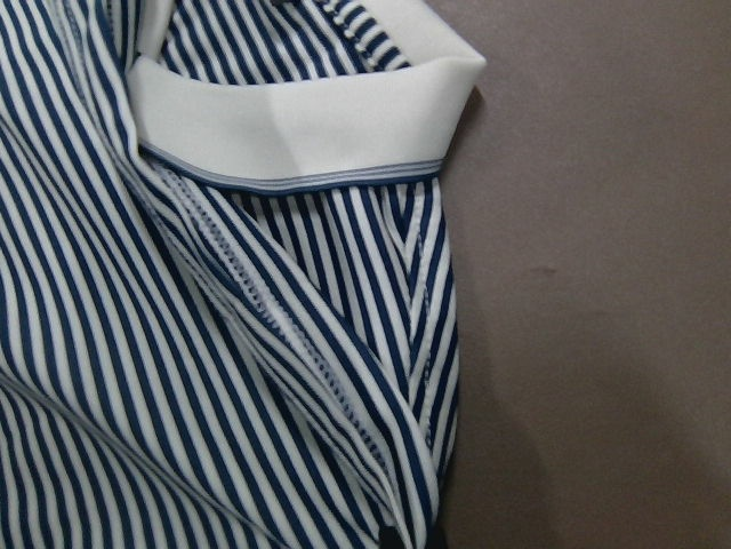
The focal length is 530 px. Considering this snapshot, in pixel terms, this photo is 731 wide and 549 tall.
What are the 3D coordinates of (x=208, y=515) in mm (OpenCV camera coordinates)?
(-49, 75, 164)

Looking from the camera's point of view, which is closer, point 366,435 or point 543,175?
point 366,435

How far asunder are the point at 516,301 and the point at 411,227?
0.041 metres

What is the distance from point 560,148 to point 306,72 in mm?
91

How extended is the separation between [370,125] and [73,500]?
15.7 cm

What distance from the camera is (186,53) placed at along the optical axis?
0.202 metres

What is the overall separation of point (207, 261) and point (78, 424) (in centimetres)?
7.2

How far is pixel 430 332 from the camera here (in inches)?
6.45

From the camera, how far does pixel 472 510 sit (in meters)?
0.158

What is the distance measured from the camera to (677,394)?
155 millimetres

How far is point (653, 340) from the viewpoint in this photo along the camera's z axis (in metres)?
0.159

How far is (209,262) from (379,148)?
0.066m

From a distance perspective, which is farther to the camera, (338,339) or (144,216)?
(144,216)

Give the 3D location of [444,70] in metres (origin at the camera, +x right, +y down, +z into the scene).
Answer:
(0.025, -0.064, 0.168)

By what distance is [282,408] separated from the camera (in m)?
0.167

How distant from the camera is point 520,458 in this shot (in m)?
0.159

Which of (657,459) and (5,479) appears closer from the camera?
(657,459)

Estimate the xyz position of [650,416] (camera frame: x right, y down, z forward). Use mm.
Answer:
(84, 42, 155)

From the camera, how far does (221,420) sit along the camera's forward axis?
167 mm

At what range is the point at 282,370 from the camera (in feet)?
0.522

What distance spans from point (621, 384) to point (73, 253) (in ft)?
0.612
